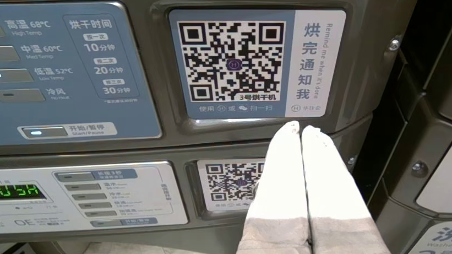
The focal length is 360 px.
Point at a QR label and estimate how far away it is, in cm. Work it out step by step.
Position in the image: (231, 48)
Opposite edges: (183, 62), (282, 61)
Span in the image = √((282 − 183)² + (62 − 61)²) = 99 px
Real span ≈ 6.4 cm
Distance from the camera = focal length × real span ÷ span in the image = 360 × 6.4 ÷ 99 = 23.3 cm
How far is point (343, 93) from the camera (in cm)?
27.1
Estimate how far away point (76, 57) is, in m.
0.210
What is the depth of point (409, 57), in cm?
35.2
